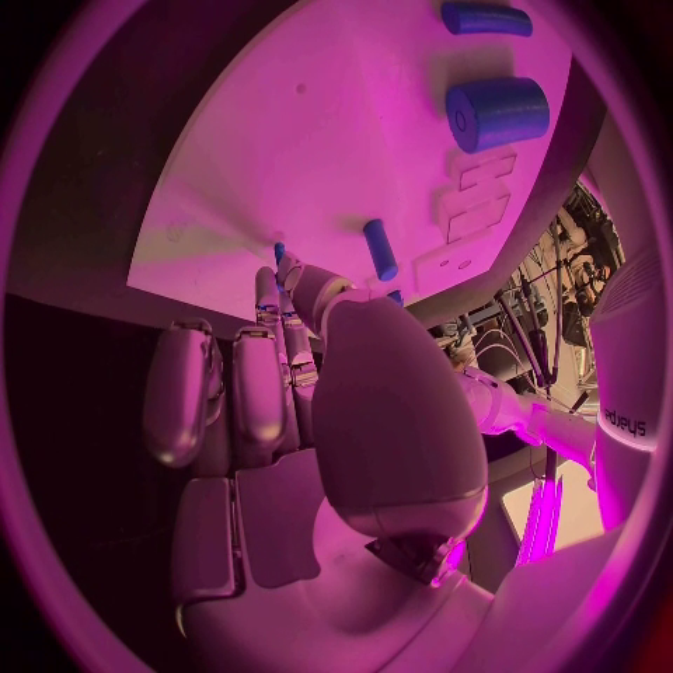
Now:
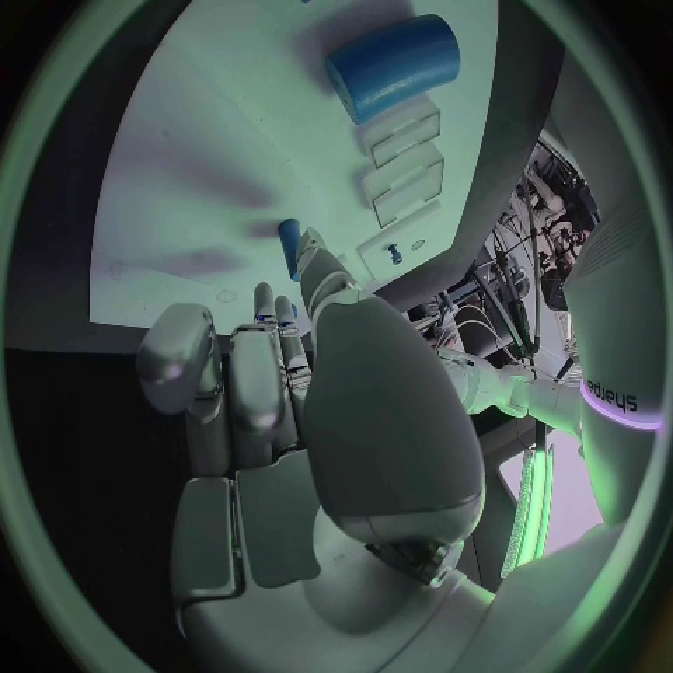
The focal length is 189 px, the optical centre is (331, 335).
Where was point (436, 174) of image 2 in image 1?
[501, 206]
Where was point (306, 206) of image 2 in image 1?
[391, 211]
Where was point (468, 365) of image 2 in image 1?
[492, 386]
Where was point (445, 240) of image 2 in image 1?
[485, 263]
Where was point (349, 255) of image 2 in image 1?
[405, 265]
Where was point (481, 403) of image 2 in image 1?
[500, 425]
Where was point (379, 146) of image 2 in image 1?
[467, 173]
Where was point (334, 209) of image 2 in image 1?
[410, 219]
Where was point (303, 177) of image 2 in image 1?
[397, 183]
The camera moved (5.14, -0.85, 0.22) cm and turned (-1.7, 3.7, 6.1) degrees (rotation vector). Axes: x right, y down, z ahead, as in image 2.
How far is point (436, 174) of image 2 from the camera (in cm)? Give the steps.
Same point in image 1: (501, 206)
Lens distortion: too large to triangulate
Estimated depth ≈ 12.0 cm
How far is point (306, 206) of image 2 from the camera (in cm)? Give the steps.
Same point in image 1: (391, 211)
Lens distortion: too large to triangulate
Estimated depth ≈ 14.1 cm
